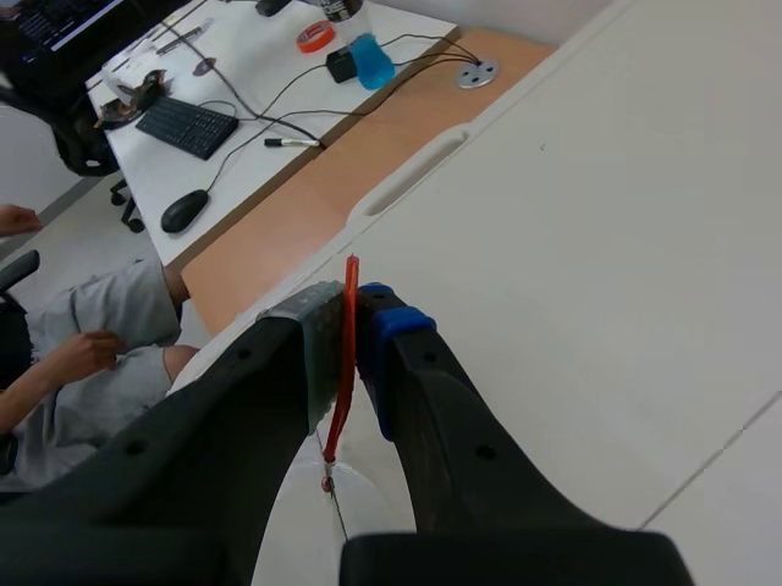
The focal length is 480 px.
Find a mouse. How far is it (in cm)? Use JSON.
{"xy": [180, 214], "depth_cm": 85.8}
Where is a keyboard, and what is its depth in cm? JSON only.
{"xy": [197, 131], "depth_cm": 103.6}
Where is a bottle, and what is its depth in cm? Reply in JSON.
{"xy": [348, 17], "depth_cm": 77.2}
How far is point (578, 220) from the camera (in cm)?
29.5
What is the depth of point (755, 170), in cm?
26.7
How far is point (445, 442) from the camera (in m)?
0.067
